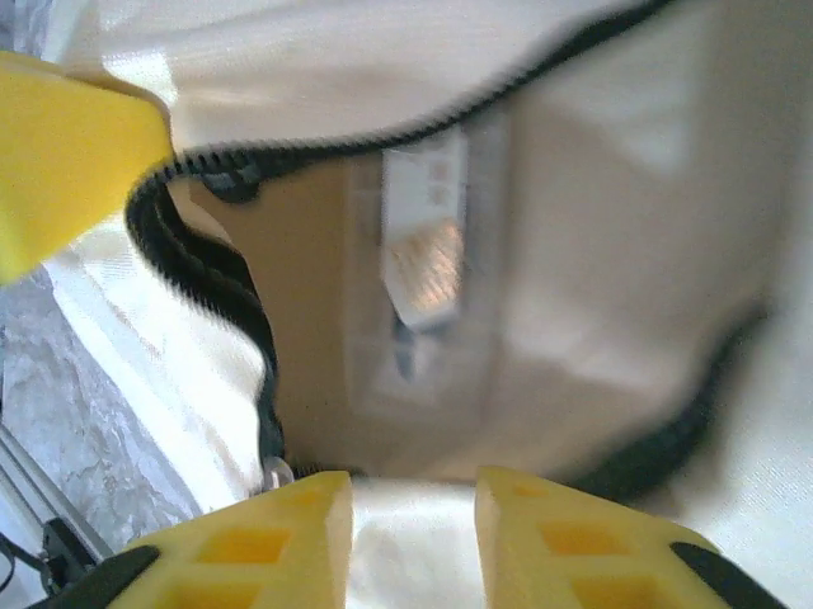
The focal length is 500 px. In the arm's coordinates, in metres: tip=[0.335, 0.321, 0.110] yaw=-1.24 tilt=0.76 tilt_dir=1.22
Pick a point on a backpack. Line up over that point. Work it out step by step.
Backpack: pixel (584, 253)
Going straight down, the gripper lands at: (542, 424)
Error right in the picture ≈ 0.016 m
Error up in the picture ≈ 0.049 m
Picture right, in the arm's axes = (cos(yaw), sin(yaw)) = (cos(-1.24), sin(-1.24)) = (0.325, -0.946)
Picture up, in the arm's axes = (-sin(yaw), cos(yaw)) = (0.946, 0.325)
Move = error right × picture right + error up × picture up = 0.016 × (0.325, -0.946) + 0.049 × (0.946, 0.325) = (0.052, 0.001) m
New position = tip + move = (0.335, 0.321) + (0.052, 0.001) = (0.387, 0.322) m
Distance to move = √(0.052² + 0.001²) = 0.052 m
Lined up to begin with (within 0.02 m)? 0.052 ≥ 0.02, so no
